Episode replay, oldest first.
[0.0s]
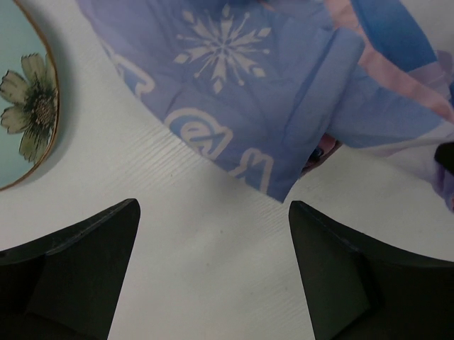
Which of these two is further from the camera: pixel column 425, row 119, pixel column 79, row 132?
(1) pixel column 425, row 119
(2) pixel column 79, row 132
(2)
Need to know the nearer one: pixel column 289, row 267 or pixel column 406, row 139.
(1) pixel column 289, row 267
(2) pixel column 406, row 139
(2)
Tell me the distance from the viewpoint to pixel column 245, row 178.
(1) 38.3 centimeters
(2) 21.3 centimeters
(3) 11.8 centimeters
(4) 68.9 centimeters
(2)
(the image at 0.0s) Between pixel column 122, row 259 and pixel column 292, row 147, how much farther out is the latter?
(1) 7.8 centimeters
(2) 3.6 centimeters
(1)
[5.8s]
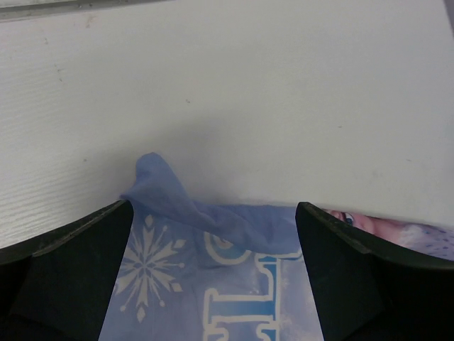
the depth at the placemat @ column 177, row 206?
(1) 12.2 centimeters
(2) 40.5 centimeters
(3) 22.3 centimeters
(3)
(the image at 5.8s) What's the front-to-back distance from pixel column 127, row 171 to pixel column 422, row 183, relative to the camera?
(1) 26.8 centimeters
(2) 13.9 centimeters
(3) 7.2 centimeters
(2)
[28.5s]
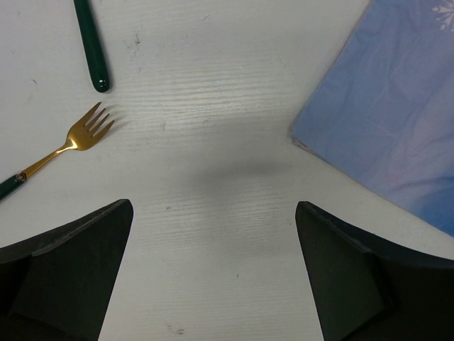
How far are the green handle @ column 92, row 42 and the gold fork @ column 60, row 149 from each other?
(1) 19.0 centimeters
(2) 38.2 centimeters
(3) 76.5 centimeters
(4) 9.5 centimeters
(4)
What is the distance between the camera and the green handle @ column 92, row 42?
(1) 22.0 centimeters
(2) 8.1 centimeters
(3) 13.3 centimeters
(1)
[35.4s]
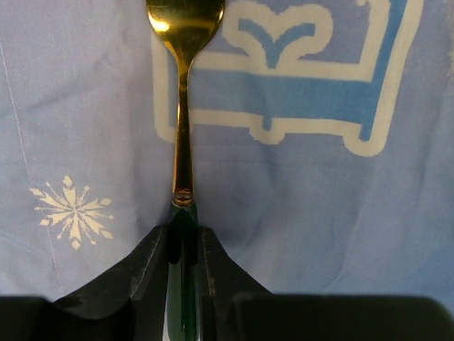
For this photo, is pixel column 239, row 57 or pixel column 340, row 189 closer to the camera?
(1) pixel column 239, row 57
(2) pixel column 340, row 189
(1)
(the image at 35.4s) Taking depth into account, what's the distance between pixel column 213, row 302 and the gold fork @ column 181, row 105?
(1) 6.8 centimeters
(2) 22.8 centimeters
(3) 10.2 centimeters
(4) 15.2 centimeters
(1)
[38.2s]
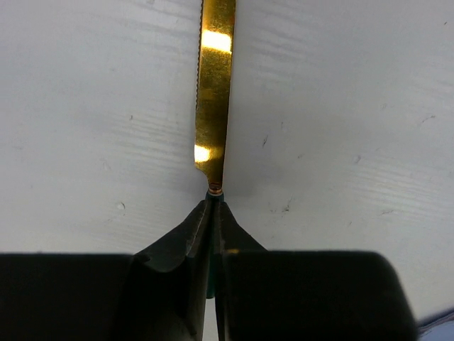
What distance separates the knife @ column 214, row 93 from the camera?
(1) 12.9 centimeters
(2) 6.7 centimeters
(1)
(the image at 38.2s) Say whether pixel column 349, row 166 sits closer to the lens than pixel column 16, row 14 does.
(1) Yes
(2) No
(2)
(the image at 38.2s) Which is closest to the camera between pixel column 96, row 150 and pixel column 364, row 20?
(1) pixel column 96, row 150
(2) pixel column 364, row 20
(2)
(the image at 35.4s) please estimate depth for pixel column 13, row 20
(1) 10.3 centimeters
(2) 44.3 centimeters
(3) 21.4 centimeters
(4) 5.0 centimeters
(1)
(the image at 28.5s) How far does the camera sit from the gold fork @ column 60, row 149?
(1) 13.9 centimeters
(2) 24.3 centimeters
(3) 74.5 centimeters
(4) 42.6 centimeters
(2)
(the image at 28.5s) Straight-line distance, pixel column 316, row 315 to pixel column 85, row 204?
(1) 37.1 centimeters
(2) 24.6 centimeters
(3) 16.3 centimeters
(2)
